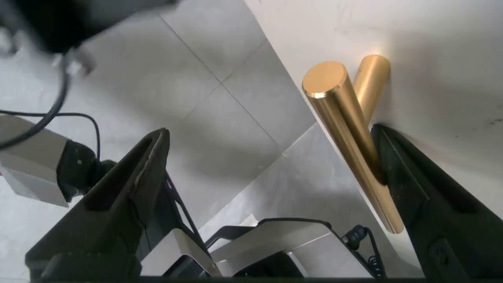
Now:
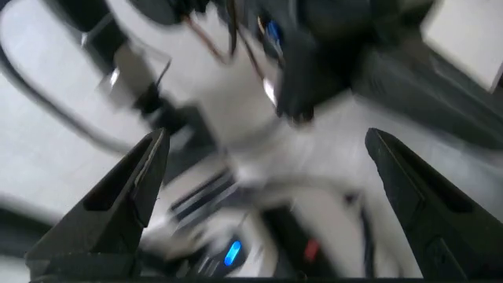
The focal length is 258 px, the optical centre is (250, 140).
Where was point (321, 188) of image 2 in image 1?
[325, 221]
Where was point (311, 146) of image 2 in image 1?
[312, 167]
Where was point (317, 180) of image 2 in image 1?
[320, 211]
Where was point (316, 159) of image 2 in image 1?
[318, 183]
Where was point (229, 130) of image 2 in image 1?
[210, 170]
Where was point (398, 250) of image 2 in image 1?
out of view
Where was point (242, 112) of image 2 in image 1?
[219, 149]
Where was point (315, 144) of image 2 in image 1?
[316, 164]
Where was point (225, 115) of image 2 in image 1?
[200, 157]
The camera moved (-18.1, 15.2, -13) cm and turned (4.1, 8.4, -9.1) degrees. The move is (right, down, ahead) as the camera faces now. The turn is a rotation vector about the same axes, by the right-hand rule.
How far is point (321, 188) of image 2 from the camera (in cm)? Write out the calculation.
In image 1: (325, 221)
Lens distortion: small
With the camera's turn undone = (325, 221) rotated by (-4.1, -8.4, 9.1) degrees = (272, 247)
Shift in y = 247 − 188 = 59 px
Pixels from centre = 247 − 140 = 107 px
Depth = (focal length × move down − pixels from centre × move ahead) ÷ shift = (258 × 15.2 − 107 × (-13)) ÷ 59 = (3921.6 − (-1391)) ÷ 59 = 5312.6 ÷ 59 = 90.0 cm
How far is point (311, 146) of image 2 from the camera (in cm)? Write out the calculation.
In image 1: (312, 167)
Lens distortion: small
With the camera's turn undone = (312, 167) rotated by (-4.1, -8.4, 9.1) degrees = (267, 191)
Shift in y = 191 − 146 = 45 px
Pixels from centre = 191 − 140 = 51 px
Depth = (focal length × move down − pixels from centre × move ahead) ÷ shift = (258 × 15.2 − 51 × (-13)) ÷ 45 = (3921.6 − (-663)) ÷ 45 = 4584.6 ÷ 45 = 101.9 cm
